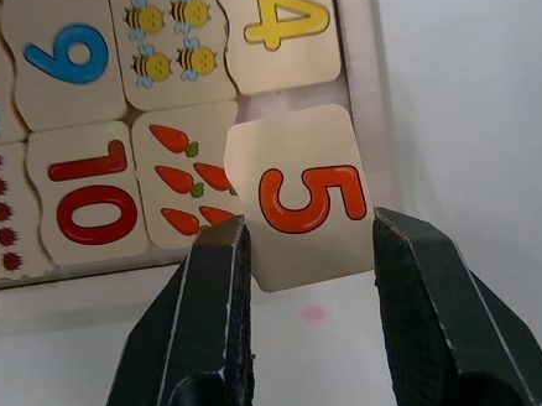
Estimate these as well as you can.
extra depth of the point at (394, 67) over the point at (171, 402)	6 cm
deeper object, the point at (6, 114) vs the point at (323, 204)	the point at (6, 114)
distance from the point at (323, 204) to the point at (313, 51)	4 cm
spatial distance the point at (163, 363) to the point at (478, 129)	10 cm
